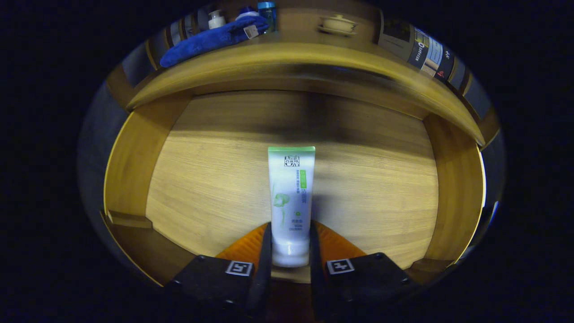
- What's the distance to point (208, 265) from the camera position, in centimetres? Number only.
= 5.5
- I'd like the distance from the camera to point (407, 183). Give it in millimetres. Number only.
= 174
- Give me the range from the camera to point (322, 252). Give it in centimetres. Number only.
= 8.7
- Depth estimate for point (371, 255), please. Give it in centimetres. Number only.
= 6.6
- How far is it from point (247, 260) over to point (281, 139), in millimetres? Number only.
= 173
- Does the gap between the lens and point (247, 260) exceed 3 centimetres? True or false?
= true
